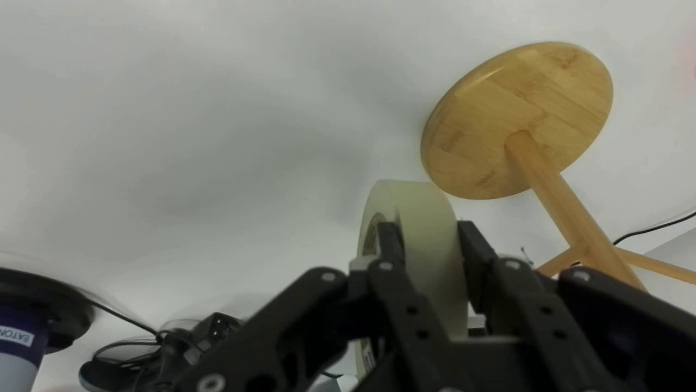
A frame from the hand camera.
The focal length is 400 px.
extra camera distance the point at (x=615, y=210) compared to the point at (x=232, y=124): 18.8 centimeters
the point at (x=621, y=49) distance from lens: 31.5 centimeters
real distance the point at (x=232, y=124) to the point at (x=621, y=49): 31.0 centimeters
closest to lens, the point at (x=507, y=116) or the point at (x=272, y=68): The point at (x=272, y=68)
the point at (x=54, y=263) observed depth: 38.9 centimeters
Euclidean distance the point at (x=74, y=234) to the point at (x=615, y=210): 59.3 centimeters
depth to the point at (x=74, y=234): 36.4 centimeters
